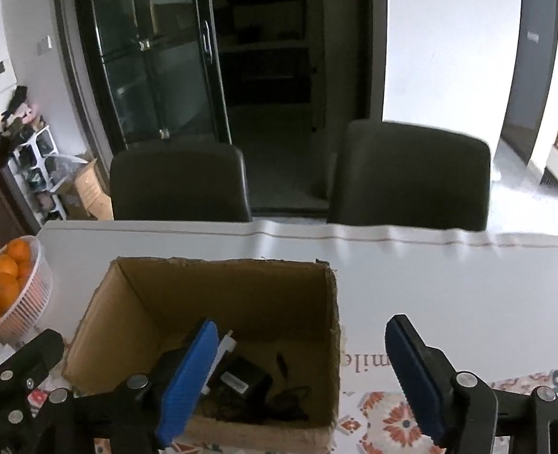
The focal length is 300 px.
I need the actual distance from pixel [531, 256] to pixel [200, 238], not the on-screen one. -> 639mm
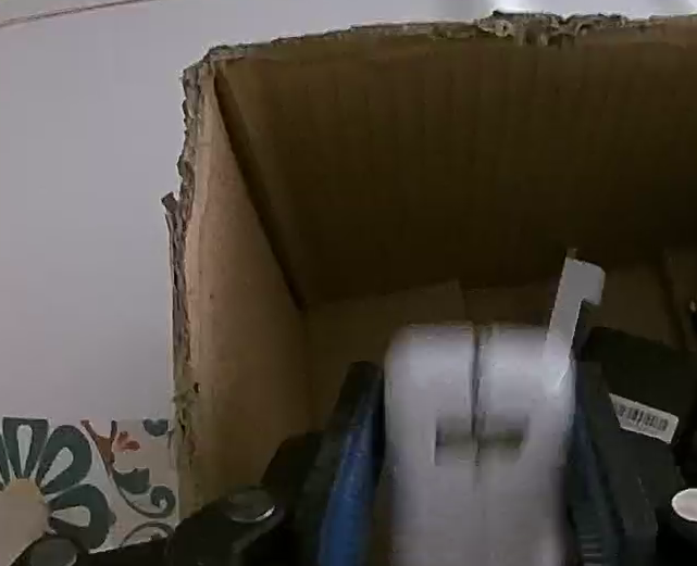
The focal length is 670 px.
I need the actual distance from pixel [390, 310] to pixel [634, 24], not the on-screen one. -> 155mm
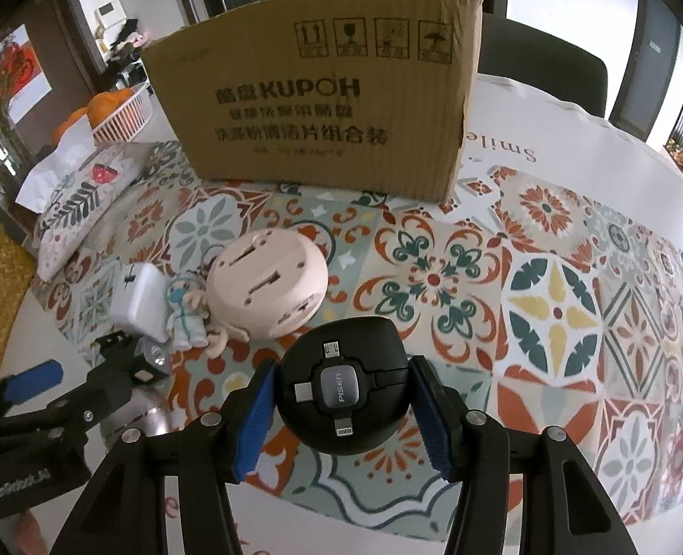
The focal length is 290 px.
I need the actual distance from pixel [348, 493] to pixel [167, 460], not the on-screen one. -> 100mm
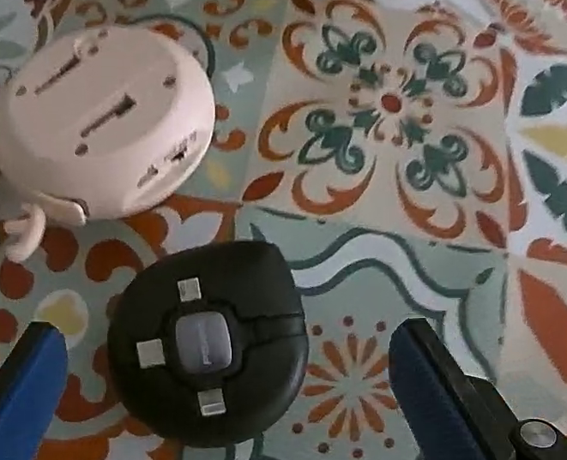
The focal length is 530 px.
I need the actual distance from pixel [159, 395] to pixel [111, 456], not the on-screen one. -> 36mm
